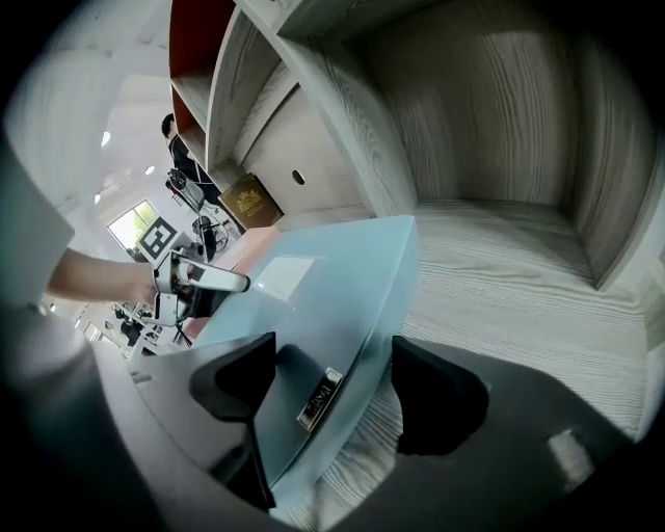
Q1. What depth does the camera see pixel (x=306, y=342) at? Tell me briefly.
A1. Pixel (x=306, y=342) sits 10.7 centimeters from the camera.

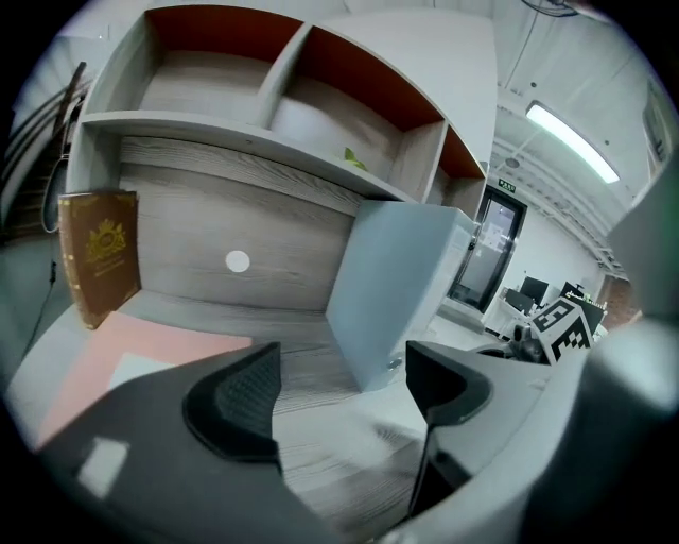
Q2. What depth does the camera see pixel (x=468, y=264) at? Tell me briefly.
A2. Pixel (x=468, y=264) sits 270.6 centimeters from the camera.

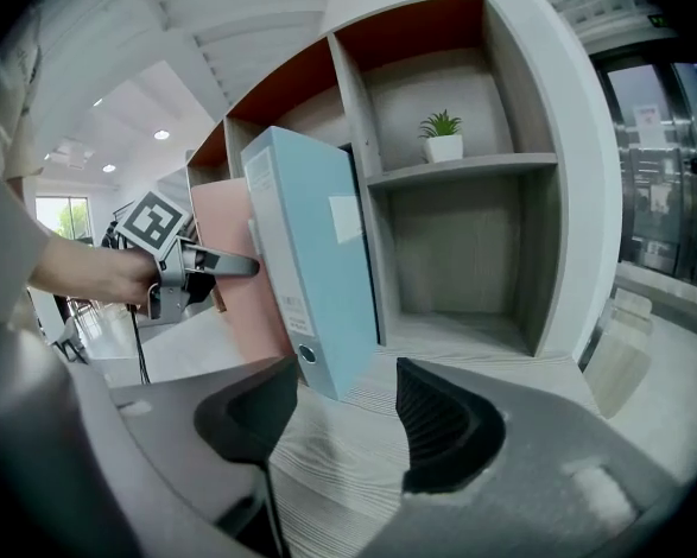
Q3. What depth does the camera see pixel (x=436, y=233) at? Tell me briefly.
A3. Pixel (x=436, y=233) sits 32.4 centimeters from the camera.

